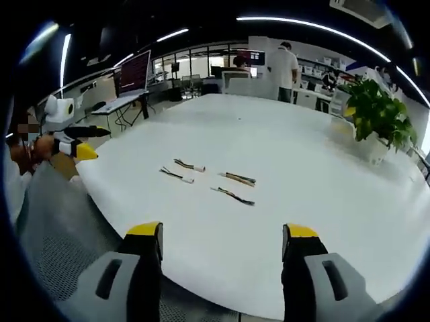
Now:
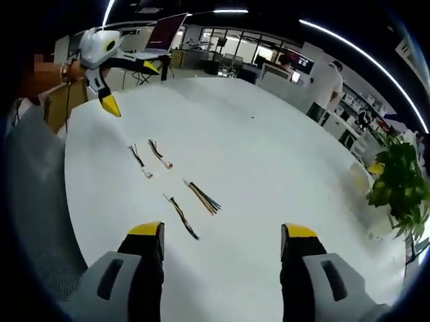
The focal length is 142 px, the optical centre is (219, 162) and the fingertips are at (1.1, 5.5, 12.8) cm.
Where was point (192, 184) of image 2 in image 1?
[228, 173]
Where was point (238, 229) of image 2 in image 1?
[276, 188]
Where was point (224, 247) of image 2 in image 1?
[274, 202]
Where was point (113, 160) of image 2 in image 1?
[153, 183]
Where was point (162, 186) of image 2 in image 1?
[206, 184]
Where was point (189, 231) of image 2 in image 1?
[243, 202]
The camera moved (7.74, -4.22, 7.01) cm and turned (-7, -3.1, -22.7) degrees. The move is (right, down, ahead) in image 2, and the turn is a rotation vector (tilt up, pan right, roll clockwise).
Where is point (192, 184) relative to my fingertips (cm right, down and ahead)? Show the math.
Same point in image 1: (228, 173)
Lens distortion: small
Without the rotation = (228, 173) rotated by (7, 3.1, 22.7) degrees = (234, 160)
Shift in x = 234 - 192 = 42 px
Pixels from centre = 234 - 219 = 15 px
Depth = (focal length * move right - pixels from centre * move ahead) / shift = (142 * 7.74 - 15 * 7.01) / 42 = (1099.08 - 105.15) / 42 = 993.93 / 42 = 23.7 cm
Right of the camera = (x - centre x) * depth / focal length = (192 - 219) * 23.7 / 142 = -4.5 cm
Down from the camera = (y - centre y) * depth / focal length = (184 - 162) * 23.7 / 142 = 3.7 cm
From the fingertips = (right, down, depth) - fingertips = (-4.5, 3.7, 23.7) - (1.1, 5.5, 12.8) = (-5.6, -1.8, 10.9) cm
Between the fingers? no
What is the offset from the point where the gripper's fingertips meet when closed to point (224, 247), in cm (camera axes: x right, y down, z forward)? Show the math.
Same point in image 1: (274, 202)
Lens distortion: too large to triangulate
Estimated depth ~ 17.9 cm
Right of the camera ~ 0.6 cm
Down from the camera ~ 12.2 cm
From the fingertips = (right, down, depth) - fingertips = (0.6, 12.2, 17.9) - (1.1, 5.5, 12.8) = (-0.5, 6.7, 5.1) cm
Between the fingers? no
